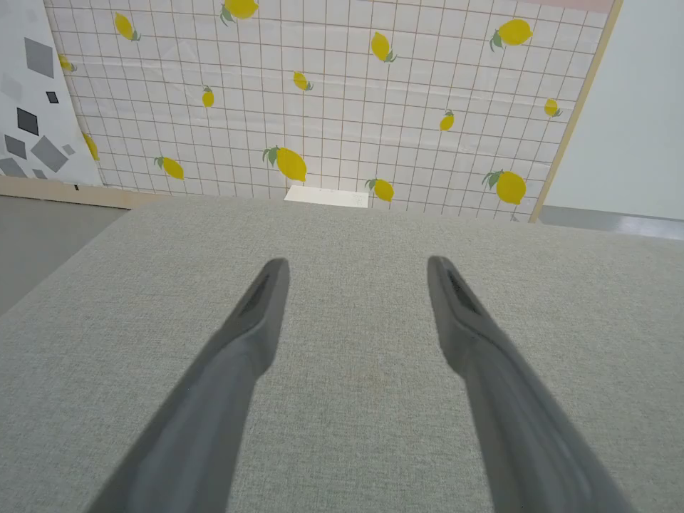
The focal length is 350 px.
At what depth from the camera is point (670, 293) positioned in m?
0.333

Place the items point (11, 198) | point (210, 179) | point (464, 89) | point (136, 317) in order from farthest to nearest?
1. point (11, 198)
2. point (210, 179)
3. point (464, 89)
4. point (136, 317)

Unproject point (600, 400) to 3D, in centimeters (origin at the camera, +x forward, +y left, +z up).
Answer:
(23.4, -17.7, -9.9)

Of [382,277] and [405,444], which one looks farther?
[382,277]

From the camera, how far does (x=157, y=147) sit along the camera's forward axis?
0.954 metres

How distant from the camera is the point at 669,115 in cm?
93.6

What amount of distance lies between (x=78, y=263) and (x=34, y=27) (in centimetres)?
84.8

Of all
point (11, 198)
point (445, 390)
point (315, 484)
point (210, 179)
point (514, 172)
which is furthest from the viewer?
point (11, 198)

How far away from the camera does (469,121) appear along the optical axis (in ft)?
2.726

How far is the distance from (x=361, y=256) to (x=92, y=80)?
94.2 cm

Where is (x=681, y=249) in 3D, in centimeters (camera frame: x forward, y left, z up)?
(41.9, -42.6, 0.8)

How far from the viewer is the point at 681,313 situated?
1.015 feet

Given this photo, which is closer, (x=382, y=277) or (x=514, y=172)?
(x=382, y=277)

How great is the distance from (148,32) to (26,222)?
70.6cm

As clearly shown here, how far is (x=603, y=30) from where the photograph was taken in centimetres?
69.3

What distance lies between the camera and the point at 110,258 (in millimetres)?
357

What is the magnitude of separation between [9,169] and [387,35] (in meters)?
1.199

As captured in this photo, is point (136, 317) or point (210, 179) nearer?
point (136, 317)

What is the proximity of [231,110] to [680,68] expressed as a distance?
3.942 feet

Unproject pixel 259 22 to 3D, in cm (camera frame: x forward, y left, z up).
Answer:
(74.6, 18.4, 52.3)

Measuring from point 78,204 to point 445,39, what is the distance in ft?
3.910

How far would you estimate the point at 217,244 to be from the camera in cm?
37.2

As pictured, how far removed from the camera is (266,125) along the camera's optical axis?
0.885m
